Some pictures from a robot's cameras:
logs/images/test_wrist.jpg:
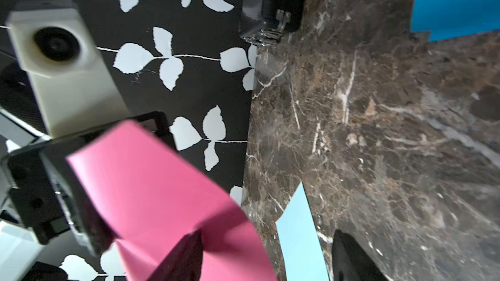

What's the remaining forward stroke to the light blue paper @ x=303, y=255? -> 12.5 cm or so.
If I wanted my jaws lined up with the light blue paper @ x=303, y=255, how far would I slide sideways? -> It's 5.1 cm to the right.
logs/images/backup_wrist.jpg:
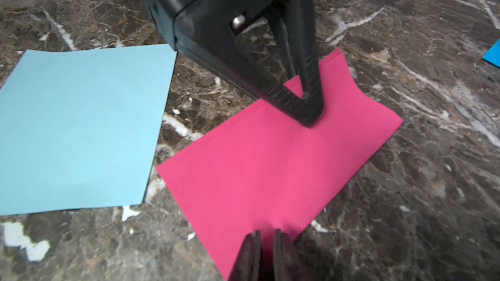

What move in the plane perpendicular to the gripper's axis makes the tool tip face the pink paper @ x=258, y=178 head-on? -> That's 0.4 cm to the left and 1.1 cm up.
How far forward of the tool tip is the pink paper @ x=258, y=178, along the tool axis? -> Close to 2.4 cm.
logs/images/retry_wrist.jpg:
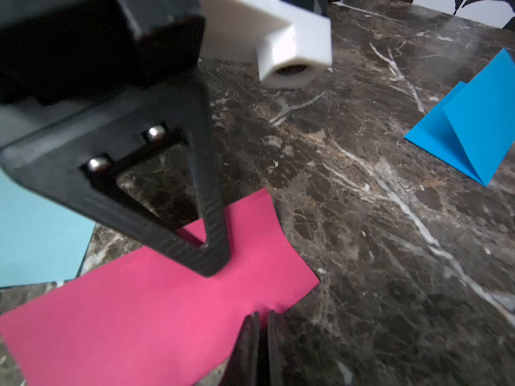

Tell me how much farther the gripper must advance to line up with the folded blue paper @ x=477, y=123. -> Around 9.5 cm forward.
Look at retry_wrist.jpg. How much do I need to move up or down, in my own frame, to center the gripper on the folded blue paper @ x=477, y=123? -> Shift 6.4 cm up to line up.
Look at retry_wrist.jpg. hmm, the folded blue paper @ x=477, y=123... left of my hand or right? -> It's right for the folded blue paper @ x=477, y=123.
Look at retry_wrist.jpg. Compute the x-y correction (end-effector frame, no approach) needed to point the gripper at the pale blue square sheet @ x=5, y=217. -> 15.5 cm to the left and 2.1 cm up, roughly.
